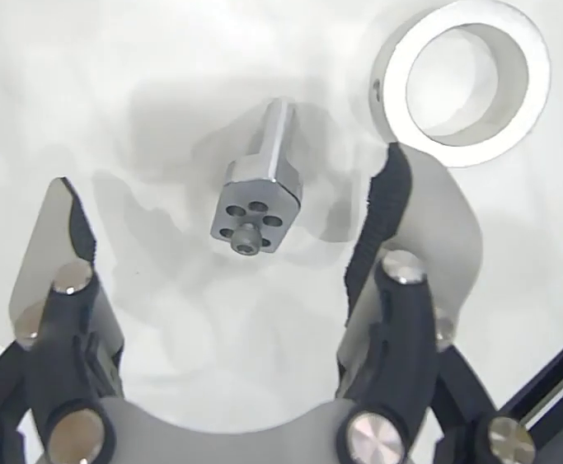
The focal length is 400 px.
Determine whether the small metal fitting at (256, 199) is positioned at a distance of less than 50 millimeters from the camera. Answer: No
Has the point at (416, 73) got more than 99 millimeters of space between it and the camera? Answer: Yes
is the point at (493, 33) nearer to camera compared to the point at (547, 240) Answer: Yes
depth of the point at (190, 73)
(Unit: millimetres) Answer: 123 millimeters
What's the length of the vector from the point at (547, 240) to the small metal fitting at (256, 199)? (Unit: millimetres) Answer: 112 millimeters
